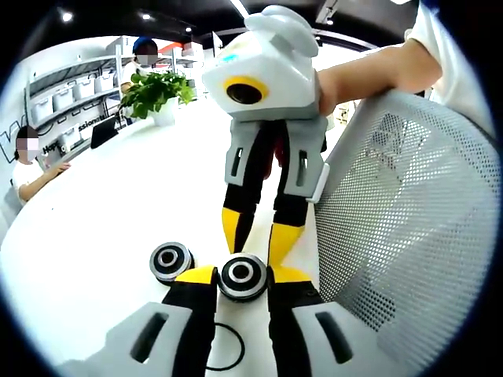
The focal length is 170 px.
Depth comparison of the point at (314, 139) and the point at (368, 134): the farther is the point at (368, 134).
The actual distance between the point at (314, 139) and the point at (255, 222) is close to 11.6 cm.
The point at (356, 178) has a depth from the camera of 16.9 cm.
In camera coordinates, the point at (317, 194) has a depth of 11.3 cm.
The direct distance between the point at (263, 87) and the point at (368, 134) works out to 16.4 cm.
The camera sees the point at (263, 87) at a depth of 8.6 cm.
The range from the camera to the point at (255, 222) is 19.1 cm.
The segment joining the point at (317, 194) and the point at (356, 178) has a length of 9.8 cm.
